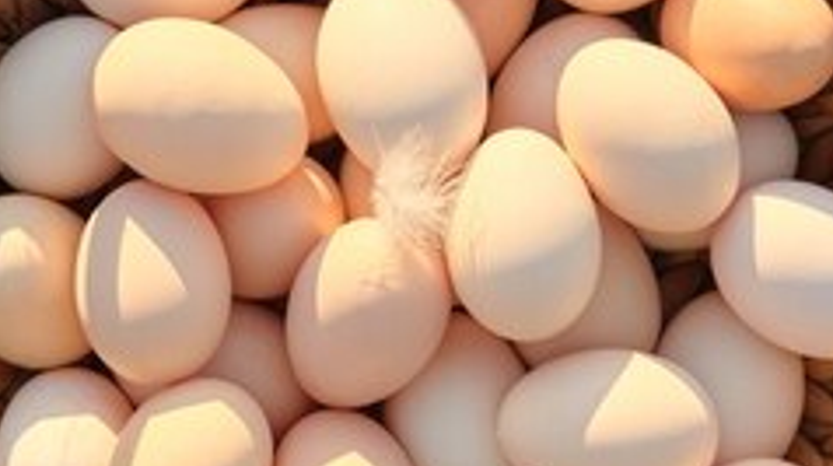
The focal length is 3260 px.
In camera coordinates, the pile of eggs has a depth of 0.841 metres.
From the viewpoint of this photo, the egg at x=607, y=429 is 0.832 metres away.
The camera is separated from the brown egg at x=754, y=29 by 0.846 metres.
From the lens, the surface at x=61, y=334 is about 0.867 metres away.
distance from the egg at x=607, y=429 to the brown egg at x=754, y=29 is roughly 0.111 metres
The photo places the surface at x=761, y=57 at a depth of 0.850 metres.
